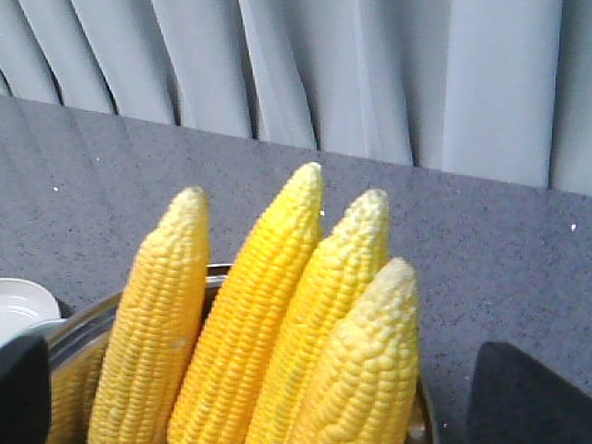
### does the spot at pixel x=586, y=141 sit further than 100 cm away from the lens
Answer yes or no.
No

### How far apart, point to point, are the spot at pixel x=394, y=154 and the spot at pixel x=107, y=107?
Approximately 46.4 cm

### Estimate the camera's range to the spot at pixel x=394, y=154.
Approximately 67.5 cm

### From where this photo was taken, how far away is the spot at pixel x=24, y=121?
Approximately 95.6 cm

